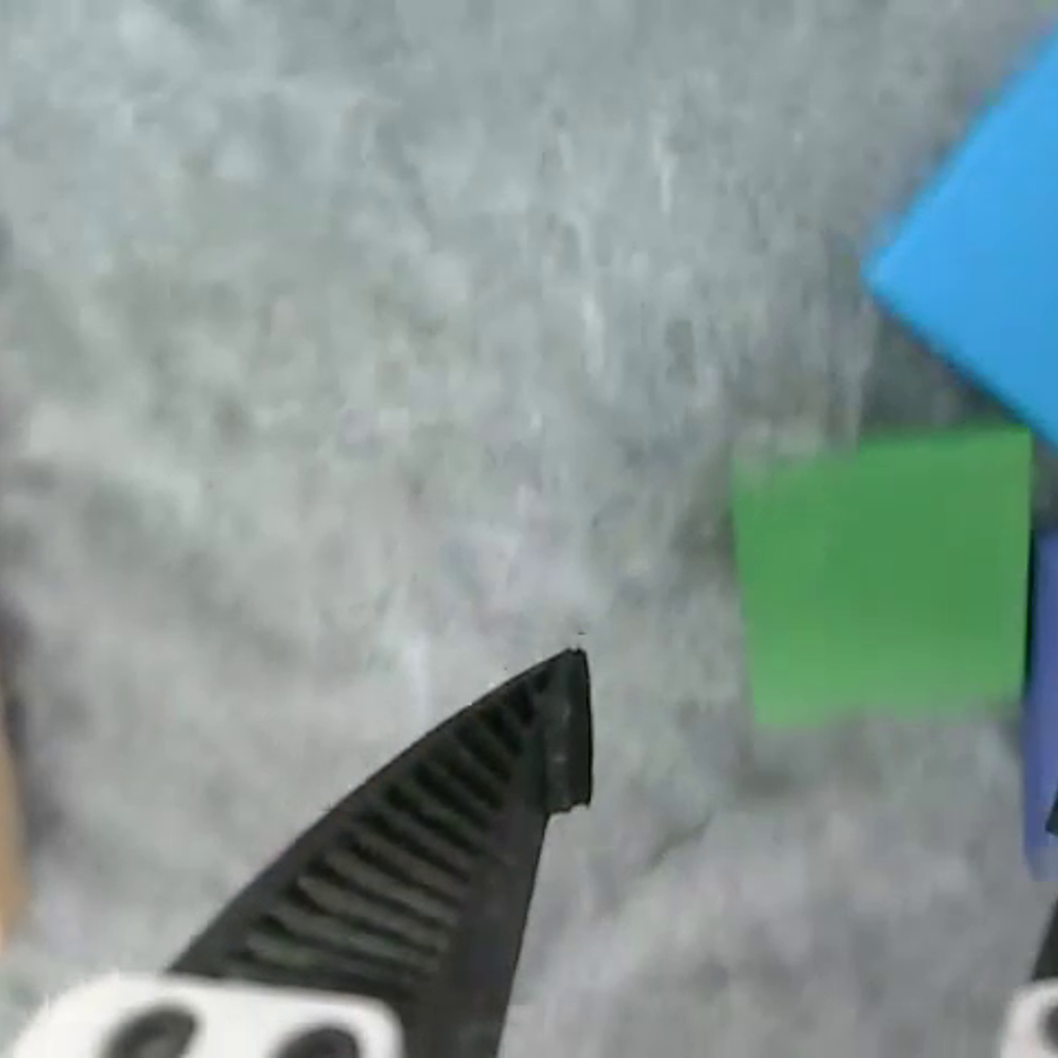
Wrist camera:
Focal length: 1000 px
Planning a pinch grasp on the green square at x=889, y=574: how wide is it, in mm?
36
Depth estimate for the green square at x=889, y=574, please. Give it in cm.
12.9
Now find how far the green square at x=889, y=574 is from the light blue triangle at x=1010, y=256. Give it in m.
0.041
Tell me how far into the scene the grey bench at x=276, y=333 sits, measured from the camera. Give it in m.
0.125
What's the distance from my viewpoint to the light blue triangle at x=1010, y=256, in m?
0.116
